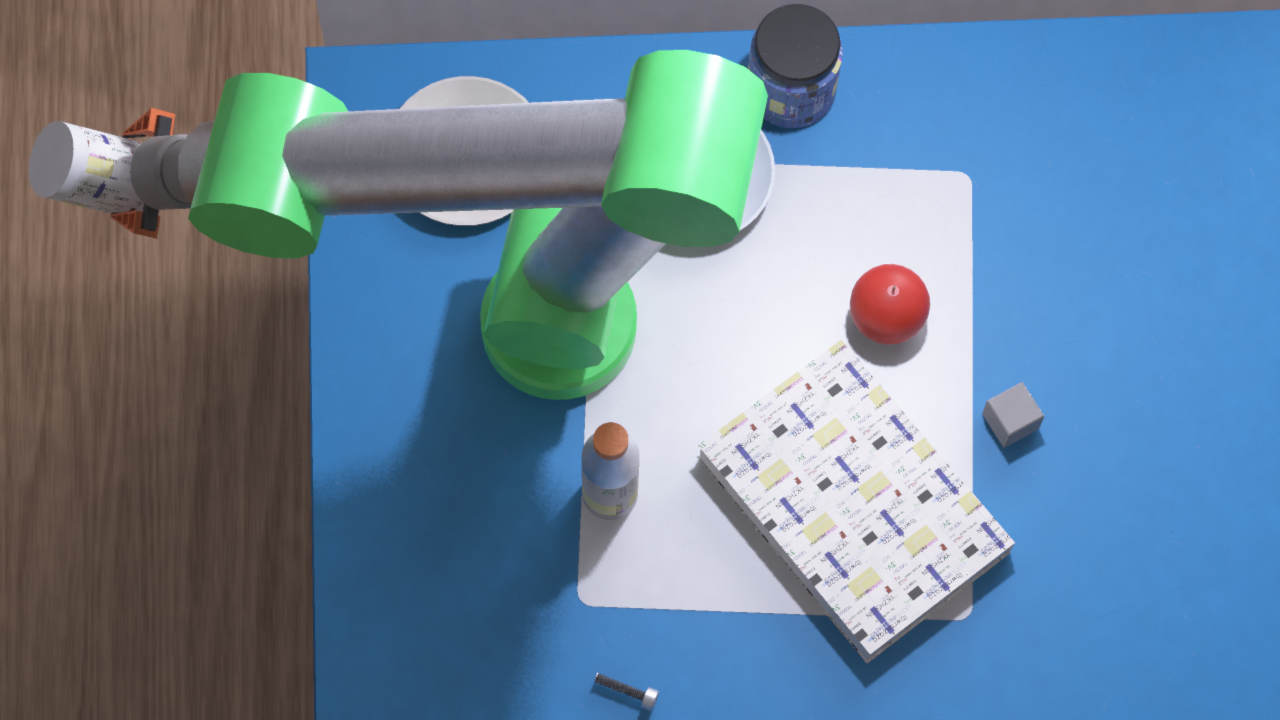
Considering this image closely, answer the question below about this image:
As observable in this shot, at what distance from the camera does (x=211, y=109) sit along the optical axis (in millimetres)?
3694

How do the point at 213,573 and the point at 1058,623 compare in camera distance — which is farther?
the point at 213,573

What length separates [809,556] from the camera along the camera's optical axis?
267.7cm

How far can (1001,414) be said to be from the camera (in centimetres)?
272.0

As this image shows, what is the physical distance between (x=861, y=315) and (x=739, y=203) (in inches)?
17.43

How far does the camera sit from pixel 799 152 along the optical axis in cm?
284.5

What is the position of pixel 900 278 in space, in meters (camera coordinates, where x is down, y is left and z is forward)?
(-0.073, -0.233, 2.733)

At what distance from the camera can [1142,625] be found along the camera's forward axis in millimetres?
2695

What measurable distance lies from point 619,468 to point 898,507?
263 mm

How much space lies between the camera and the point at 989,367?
2.775 meters

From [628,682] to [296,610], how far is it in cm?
89.8

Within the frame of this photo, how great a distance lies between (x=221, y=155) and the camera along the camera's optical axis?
244.8 centimetres

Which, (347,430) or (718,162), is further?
(347,430)

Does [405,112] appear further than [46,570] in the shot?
No

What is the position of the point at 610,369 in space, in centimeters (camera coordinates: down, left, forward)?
(0.9, 2.6, 273.5)

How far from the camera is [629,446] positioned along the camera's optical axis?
8.553ft

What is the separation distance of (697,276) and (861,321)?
16.4 cm
